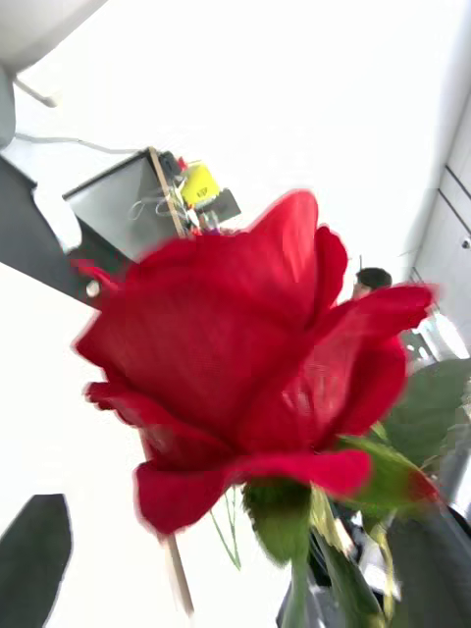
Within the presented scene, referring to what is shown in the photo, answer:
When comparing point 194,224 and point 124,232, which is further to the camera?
point 124,232

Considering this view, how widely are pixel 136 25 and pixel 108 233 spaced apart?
1284 mm

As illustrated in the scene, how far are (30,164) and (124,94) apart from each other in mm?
608

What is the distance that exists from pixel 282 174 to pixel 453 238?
6.635 ft

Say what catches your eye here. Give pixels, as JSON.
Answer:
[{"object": "bloom", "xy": [246, 363]}]

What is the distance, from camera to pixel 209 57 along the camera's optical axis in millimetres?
1804

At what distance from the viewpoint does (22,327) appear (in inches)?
19.37

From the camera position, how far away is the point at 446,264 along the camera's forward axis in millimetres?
3945

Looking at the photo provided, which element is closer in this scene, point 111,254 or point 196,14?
point 196,14

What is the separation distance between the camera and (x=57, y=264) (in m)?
2.018

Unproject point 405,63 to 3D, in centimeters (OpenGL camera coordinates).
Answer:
(99.8, 145.8, -220.5)

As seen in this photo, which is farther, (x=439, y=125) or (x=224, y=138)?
(x=439, y=125)

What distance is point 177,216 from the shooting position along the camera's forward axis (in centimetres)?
195.1

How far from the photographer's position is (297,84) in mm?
2091

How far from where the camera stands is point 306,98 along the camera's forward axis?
2.190m

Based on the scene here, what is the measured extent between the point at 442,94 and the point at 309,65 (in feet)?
3.611

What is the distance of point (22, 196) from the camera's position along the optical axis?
195.5cm

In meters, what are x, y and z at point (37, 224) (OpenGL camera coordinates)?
(-1.017, 0.469, -1.989)
